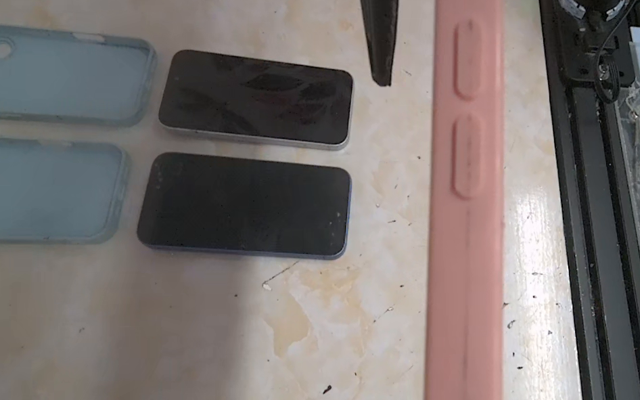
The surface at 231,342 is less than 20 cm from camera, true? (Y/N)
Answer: N
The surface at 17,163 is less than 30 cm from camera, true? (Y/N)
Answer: N
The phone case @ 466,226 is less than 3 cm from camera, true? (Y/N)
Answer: N
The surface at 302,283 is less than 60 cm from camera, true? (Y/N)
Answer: Y
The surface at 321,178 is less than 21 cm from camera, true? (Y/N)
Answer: N
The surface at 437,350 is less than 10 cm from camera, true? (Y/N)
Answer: Y
